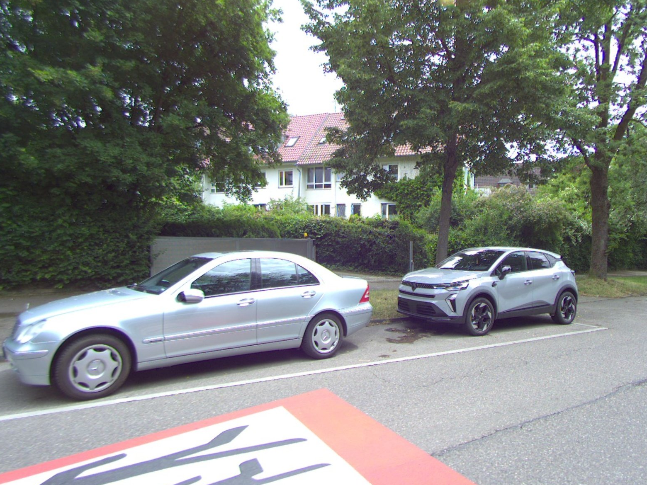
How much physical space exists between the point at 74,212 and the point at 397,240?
1055 cm

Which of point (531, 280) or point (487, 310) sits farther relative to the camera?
point (531, 280)

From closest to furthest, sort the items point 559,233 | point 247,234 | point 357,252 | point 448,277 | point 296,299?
point 296,299
point 448,277
point 247,234
point 357,252
point 559,233

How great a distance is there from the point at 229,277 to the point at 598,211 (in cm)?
1423

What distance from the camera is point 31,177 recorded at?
892 centimetres

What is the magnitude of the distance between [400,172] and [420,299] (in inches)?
894

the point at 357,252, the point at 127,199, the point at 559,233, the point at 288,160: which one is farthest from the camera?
the point at 288,160

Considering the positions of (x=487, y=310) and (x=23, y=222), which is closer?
(x=487, y=310)

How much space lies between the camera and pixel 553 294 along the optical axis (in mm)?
8273

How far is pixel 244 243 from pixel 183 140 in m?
3.20

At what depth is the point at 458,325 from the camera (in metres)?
7.61

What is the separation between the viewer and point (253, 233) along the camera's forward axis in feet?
42.1

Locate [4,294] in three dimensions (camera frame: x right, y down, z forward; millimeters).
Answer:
(-6796, 1069, 9098)

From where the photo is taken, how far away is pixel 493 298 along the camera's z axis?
24.2ft

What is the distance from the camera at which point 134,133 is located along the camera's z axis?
31.9 feet

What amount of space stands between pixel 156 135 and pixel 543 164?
958 cm

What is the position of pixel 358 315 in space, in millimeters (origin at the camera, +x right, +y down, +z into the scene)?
(535, 1038, 6012)

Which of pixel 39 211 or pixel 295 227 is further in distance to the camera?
pixel 295 227

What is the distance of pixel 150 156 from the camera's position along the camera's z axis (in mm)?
9221

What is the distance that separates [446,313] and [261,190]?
1117 inches

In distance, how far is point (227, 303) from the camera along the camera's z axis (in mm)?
4814

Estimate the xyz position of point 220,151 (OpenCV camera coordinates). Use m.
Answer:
(-2.62, -2.25, 10.65)

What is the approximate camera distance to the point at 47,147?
339 inches
